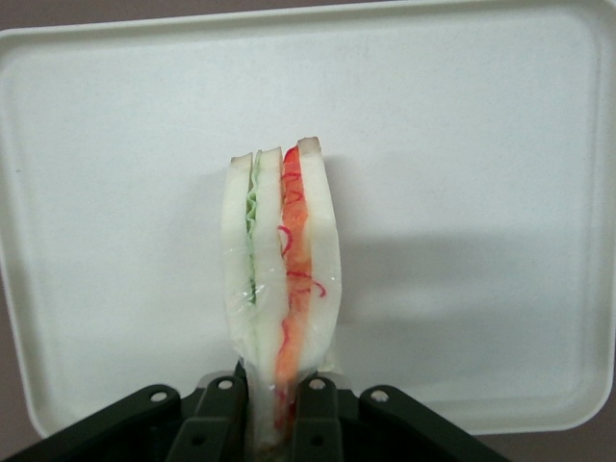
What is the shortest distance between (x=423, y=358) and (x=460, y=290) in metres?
0.051

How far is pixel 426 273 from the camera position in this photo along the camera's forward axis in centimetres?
23.6

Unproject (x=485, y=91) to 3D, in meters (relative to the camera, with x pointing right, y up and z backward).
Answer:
(0.103, 0.085, -0.219)

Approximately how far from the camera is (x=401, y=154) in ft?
0.739

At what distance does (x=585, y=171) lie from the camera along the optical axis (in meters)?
0.226

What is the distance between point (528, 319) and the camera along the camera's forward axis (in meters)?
0.240

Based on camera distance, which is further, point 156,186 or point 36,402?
point 36,402

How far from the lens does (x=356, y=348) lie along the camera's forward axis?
0.244 metres

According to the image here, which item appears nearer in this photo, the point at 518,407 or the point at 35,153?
the point at 35,153

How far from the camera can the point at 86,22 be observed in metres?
0.217

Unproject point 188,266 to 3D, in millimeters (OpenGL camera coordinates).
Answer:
(-78, -19, -237)

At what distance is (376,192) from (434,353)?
0.368 feet

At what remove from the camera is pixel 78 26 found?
217 millimetres

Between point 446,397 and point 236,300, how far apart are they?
0.611 ft

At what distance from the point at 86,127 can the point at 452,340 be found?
0.266m

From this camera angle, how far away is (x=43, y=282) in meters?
0.240

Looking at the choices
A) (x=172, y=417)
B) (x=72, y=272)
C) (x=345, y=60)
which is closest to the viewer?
(x=172, y=417)

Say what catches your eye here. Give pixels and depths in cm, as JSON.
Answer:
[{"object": "tray", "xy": [481, 143], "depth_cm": 22.4}, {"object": "sandwich", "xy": [280, 260], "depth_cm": 13.4}]
